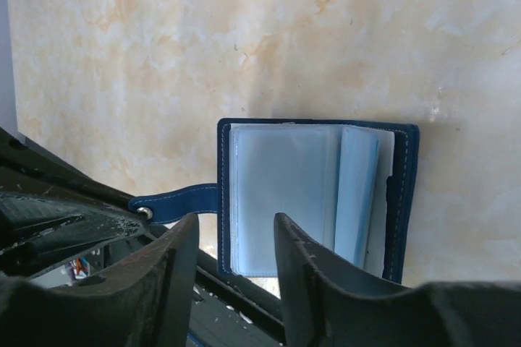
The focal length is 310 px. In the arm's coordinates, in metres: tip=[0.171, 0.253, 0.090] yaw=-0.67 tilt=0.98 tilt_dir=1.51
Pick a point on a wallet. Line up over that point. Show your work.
Wallet: pixel (324, 170)
Going straight down, the gripper lands at: (280, 206)
Error right in the image ≈ 0.017 m
Error up in the image ≈ 0.020 m
Image right, in the arm's axes = (cos(yaw), sin(yaw)) = (cos(-0.67), sin(-0.67)) = (0.784, -0.621)
Image up, in the arm's axes = (-sin(yaw), cos(yaw)) = (0.621, 0.784)
Move = error right × image right + error up × image up = 0.017 × (0.784, -0.621) + 0.020 × (0.621, 0.784) = (0.026, 0.005) m
Goal = tip + move = (0.171, 0.253) + (0.026, 0.005) = (0.197, 0.258) m
Length of the move = √(0.026² + 0.005²) = 0.026 m
Lined up before the move (within 0.02 m)? 0.026 ≥ 0.02, so no
